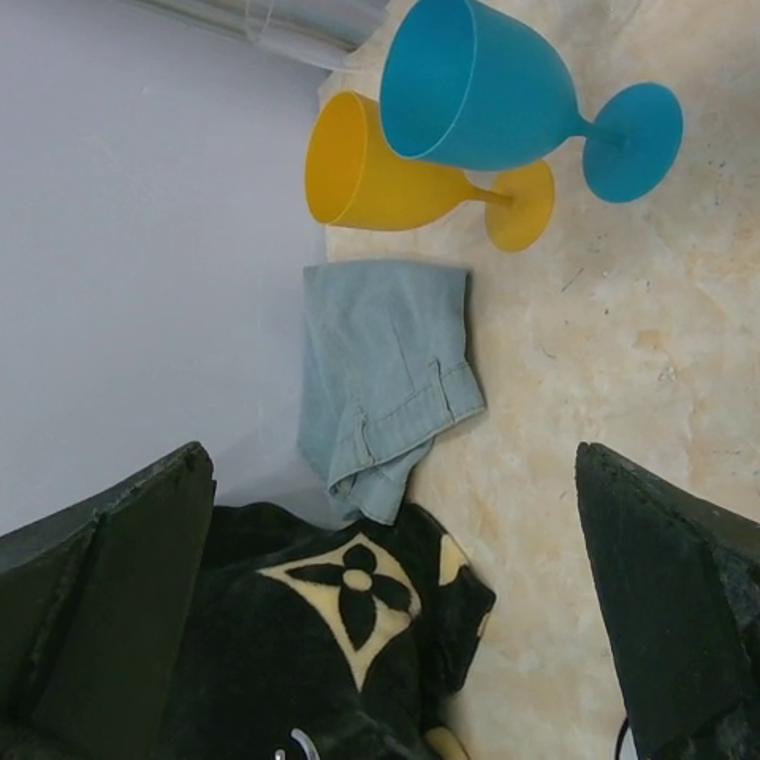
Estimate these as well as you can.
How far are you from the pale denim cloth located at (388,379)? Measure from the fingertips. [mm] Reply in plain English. Distance from the fingertips to the pale denim cloth located at (388,379): 441 mm.
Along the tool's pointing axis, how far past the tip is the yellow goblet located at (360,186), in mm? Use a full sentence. In the pointing direction, the distance still to close between the jaws and the yellow goblet located at (360,186) is 244 mm.
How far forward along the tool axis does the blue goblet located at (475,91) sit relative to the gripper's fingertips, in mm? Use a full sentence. Looking down the gripper's axis, the fingertips are behind the blue goblet located at (475,91) by 203 mm.
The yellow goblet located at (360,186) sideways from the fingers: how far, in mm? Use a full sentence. Measured sideways from the fingers, the position of the yellow goblet located at (360,186) is 22 mm left.
